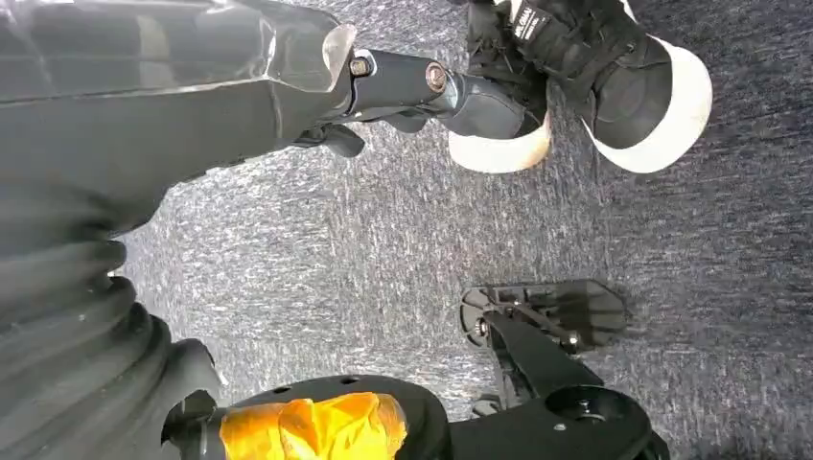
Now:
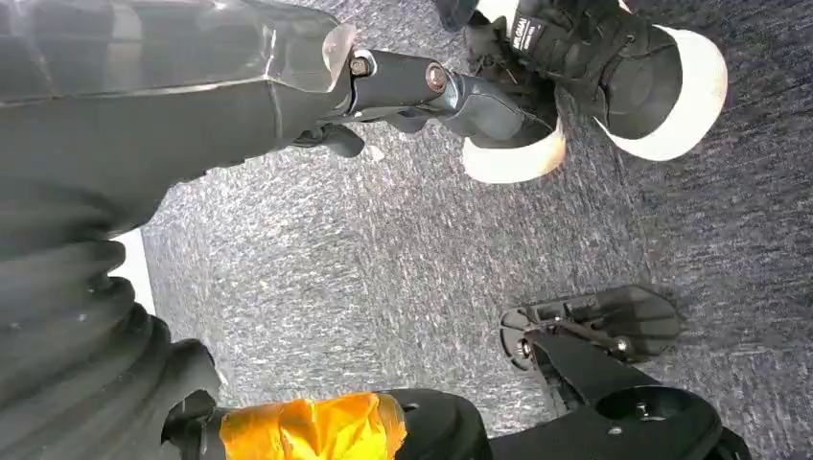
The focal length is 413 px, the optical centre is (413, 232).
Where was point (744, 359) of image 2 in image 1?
[675, 357]
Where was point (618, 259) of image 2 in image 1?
[581, 253]
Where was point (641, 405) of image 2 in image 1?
[584, 403]
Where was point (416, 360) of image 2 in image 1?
[376, 325]
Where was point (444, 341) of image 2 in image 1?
[405, 310]
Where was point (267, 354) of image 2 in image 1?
[226, 301]
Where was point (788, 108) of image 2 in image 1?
[758, 134]
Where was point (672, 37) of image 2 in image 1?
[668, 55]
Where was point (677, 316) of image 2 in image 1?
[624, 312]
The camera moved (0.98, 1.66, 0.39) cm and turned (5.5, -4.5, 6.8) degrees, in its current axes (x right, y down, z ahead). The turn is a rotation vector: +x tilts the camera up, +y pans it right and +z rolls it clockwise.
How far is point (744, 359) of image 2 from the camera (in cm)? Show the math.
In image 1: (675, 357)
Lens distortion: small
Corrected for the turn = (675, 357) rotated by (-5.5, 4.5, -6.8) degrees = (750, 373)
Shift in y = 373 - 359 = 14 px
Pixels from centre = 373 - 232 = 141 px
Depth = (focal length × move down - pixels from centre × move ahead) / shift = (413 × 1.66 - 141 × 0.39) / 14 = (685.58 - 54.99) / 14 = 630.59 / 14 = 45.0 cm
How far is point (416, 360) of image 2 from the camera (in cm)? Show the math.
In image 1: (376, 325)
Lens distortion: small
Corrected for the turn = (376, 325) rotated by (-5.5, 4.5, -6.8) degrees = (422, 369)
Shift in y = 369 - 360 = 9 px, too small to triangulate
Estimated depth ≈ 73.2 cm
